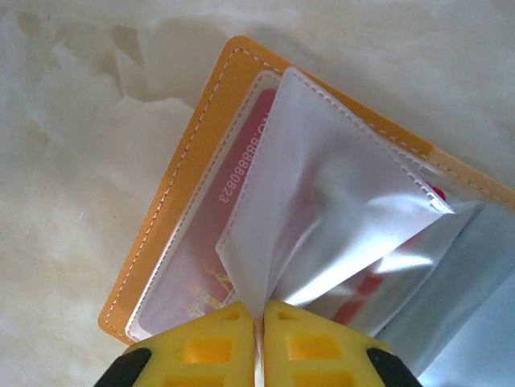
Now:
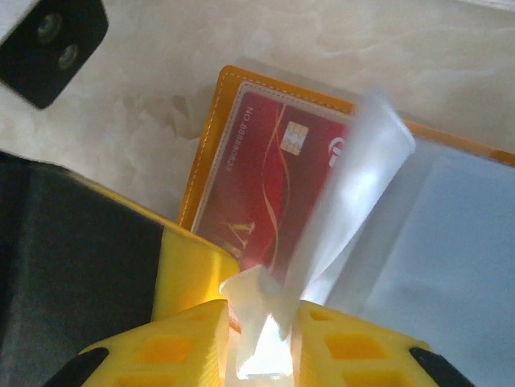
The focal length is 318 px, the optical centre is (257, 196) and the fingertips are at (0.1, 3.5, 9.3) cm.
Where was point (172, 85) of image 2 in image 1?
[113, 6]
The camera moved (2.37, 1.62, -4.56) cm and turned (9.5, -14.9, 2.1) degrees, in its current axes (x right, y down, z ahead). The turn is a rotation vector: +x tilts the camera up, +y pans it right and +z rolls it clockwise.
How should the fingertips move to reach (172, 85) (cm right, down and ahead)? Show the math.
Same point in image 1: (113, 6)
Lens distortion: small
With the camera's turn undone = (113, 6) rotated by (-9.5, 14.9, -2.1) degrees = (206, 86)
Disparity in x = 206 - 172 = 34 px
Pixels from centre = 206 - 257 = -51 px
Depth = (focal length * move right - pixels from centre * move ahead) / disparity = (318 * 2.37 - (-51) * (-4.56)) / 34 = (753.66 - 232.56) / 34 = 521.1 / 34 = 15.3 cm
Right of the camera = (x - centre x) * depth / focal length = (172 - 257) * 15.3 / 318 = -4.1 cm
Down from the camera = (y - centre y) * depth / focal length = (85 - 196) * 15.3 / 318 = -5.3 cm
Offset = (right, down, depth) - fingertips = (-4.1, -5.3, 15.3) - (0.1, 3.5, 9.3) = (-4.2, -8.8, 6.0) cm
Between the fingers? no
